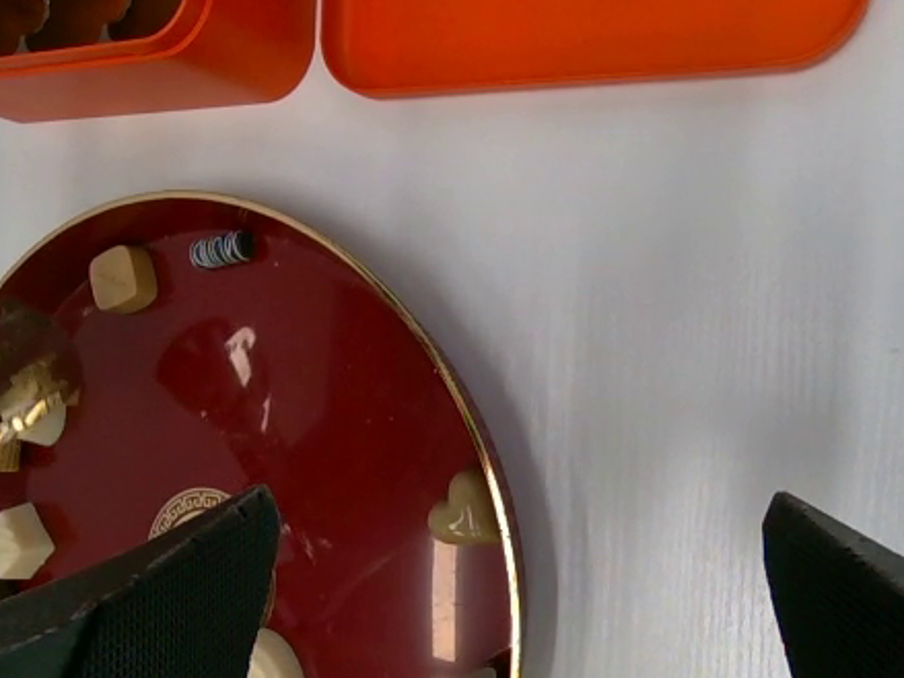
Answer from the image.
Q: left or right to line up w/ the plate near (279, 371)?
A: left
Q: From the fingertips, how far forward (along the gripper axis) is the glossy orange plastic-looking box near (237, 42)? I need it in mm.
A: 192 millimetres
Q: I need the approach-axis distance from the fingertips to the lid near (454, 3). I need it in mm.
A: 206 millimetres
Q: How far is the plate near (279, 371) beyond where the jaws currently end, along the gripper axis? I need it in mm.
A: 132 millimetres
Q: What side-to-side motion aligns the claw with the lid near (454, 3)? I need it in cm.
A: left 2.5 centimetres
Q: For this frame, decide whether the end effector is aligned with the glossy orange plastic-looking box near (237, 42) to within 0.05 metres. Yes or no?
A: no
